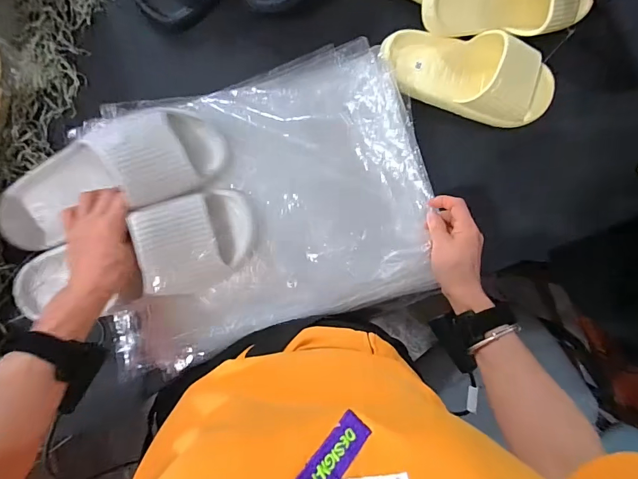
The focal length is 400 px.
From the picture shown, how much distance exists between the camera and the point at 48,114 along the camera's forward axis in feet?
1.591

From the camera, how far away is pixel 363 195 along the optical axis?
0.520 metres

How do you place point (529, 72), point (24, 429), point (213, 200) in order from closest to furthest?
1. point (24, 429)
2. point (213, 200)
3. point (529, 72)

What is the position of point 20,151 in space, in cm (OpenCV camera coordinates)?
(-35.4, -10.4, 47.4)

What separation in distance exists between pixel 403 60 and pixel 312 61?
0.130m

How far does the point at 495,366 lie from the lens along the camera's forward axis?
1.284ft

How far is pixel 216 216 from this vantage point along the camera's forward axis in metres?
0.480

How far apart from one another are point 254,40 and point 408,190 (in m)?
0.278

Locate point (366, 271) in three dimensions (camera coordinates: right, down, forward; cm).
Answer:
(6.2, 4.1, 52.0)

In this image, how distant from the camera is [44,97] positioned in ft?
1.583

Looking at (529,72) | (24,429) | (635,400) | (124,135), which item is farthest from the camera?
(635,400)

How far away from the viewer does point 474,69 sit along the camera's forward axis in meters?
0.556

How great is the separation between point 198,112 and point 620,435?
1117 millimetres

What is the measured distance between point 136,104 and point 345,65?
0.868 ft

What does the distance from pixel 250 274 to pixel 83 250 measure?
0.184 meters

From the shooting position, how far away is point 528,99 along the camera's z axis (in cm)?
55.8

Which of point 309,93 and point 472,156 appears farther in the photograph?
point 472,156

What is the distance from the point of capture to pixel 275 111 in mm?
494

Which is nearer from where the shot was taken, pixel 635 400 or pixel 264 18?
pixel 264 18

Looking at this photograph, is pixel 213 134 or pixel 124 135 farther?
pixel 213 134

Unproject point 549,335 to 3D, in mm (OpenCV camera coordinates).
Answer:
(533, 223, 925)

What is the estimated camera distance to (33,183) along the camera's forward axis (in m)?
0.454

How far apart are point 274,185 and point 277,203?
2.3cm
